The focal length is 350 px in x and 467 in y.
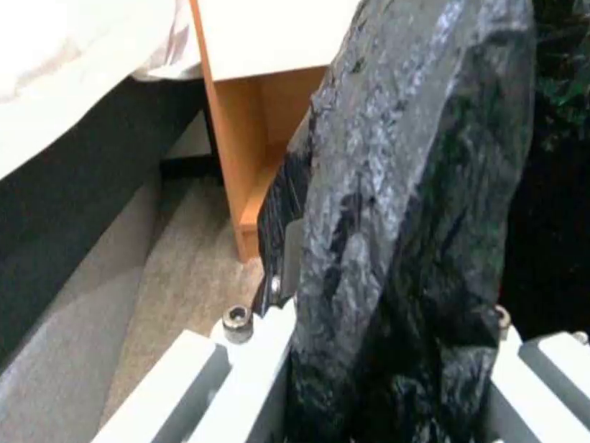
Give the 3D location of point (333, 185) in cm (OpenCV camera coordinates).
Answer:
(0.8, -0.6, 7.3)

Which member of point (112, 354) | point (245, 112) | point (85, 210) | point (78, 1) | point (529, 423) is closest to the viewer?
point (529, 423)

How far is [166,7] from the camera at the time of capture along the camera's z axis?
41.2cm

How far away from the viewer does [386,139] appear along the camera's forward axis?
6.4 centimetres

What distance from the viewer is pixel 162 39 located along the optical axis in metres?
0.421

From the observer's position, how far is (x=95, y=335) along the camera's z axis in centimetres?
48.6

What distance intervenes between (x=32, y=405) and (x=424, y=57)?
1.411ft

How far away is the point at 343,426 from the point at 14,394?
37.6 cm

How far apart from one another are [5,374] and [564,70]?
43.6cm

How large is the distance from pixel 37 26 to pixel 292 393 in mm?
317

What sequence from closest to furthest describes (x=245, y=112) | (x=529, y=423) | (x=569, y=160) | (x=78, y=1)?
(x=529, y=423) → (x=569, y=160) → (x=78, y=1) → (x=245, y=112)

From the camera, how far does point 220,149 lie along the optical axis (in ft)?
1.991

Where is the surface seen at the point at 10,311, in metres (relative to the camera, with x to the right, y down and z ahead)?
(-0.255, 0.060, 0.322)

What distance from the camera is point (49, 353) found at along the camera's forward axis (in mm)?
379

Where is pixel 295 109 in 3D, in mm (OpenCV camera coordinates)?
(1, -210, 878)

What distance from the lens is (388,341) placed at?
68 mm

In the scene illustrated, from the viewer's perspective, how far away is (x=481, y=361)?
0.069m

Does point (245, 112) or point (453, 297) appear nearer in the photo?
point (453, 297)

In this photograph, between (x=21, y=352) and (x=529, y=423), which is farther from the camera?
(x=21, y=352)

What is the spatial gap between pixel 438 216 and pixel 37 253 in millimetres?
400

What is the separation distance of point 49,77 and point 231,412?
330 mm

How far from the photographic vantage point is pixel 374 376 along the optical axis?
0.072 m
